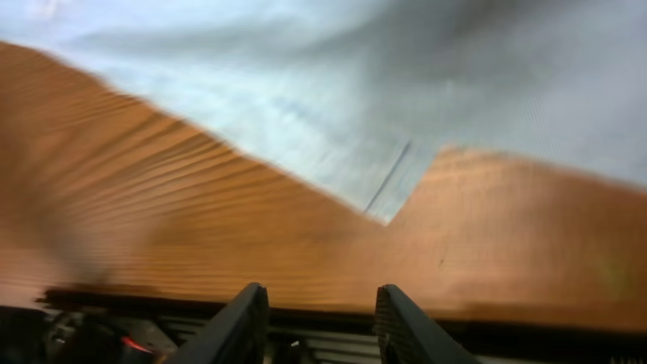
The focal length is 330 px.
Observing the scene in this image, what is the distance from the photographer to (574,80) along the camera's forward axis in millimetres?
125

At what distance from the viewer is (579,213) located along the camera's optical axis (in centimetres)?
15.8

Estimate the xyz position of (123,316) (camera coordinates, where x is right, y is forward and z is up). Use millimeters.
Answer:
(-218, 360, -151)

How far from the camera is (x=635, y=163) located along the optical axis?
5.39 inches

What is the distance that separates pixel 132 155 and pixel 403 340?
225mm

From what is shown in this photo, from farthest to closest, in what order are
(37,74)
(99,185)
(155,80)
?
1. (99,185)
2. (37,74)
3. (155,80)

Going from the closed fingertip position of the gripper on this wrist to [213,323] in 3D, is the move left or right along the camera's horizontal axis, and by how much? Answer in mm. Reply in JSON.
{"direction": "left", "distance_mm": 22}

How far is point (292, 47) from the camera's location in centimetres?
14.6

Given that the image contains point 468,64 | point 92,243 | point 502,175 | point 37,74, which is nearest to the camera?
point 468,64

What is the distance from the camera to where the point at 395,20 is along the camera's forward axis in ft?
0.424

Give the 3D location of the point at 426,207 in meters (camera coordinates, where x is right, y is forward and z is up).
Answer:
(0.059, 0.183, -0.015)

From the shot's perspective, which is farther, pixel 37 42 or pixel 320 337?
pixel 320 337

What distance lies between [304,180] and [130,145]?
0.412ft

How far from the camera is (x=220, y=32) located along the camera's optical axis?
14.8 centimetres

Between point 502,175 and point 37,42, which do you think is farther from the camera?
point 37,42

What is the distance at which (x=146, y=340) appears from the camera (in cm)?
37.9

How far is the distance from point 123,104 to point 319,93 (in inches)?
5.08

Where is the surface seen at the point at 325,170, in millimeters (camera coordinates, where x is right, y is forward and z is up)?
(3, 188, 6)

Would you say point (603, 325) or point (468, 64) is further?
point (603, 325)

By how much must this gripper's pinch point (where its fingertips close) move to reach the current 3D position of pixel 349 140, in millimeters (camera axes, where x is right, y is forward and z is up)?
(15, 76, 56)

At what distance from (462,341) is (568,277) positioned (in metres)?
0.084

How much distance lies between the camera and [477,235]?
0.603ft

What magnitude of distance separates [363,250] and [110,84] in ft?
0.616

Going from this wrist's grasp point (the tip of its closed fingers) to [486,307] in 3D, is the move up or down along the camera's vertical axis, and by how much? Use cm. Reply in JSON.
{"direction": "down", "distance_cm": 4.6}

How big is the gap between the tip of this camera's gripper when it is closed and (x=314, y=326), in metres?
0.200

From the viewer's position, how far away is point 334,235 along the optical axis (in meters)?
0.218
